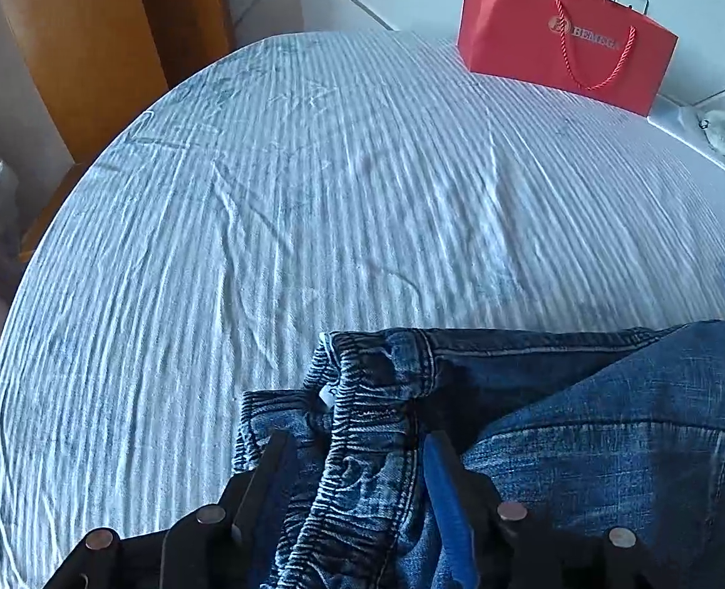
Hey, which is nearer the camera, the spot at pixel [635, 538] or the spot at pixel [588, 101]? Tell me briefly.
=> That would be the spot at pixel [635, 538].
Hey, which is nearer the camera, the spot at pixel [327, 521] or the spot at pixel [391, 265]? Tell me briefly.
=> That would be the spot at pixel [327, 521].
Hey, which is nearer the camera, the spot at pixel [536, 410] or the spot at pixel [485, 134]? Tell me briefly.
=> That would be the spot at pixel [536, 410].
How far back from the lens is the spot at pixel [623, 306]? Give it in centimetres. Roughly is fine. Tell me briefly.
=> The depth is 20 centimeters.
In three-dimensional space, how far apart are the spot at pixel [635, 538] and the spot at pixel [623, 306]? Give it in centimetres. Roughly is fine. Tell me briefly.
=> roughly 18 centimeters
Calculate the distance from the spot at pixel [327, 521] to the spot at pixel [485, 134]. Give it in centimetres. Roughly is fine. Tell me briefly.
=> My estimate is 30 centimeters.
